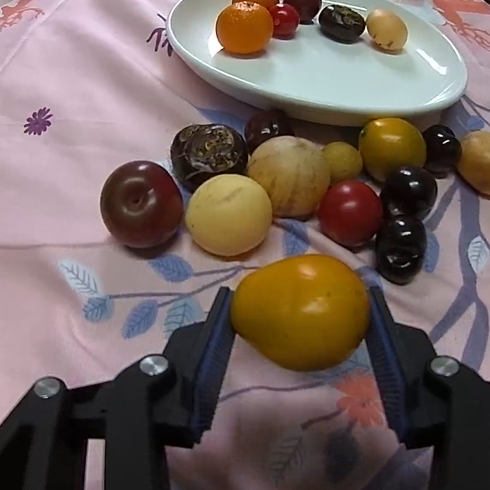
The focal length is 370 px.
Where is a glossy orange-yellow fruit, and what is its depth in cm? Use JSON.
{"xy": [300, 311], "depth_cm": 9.7}
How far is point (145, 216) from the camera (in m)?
0.148
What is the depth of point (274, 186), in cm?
17.2
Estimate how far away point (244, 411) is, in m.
0.121
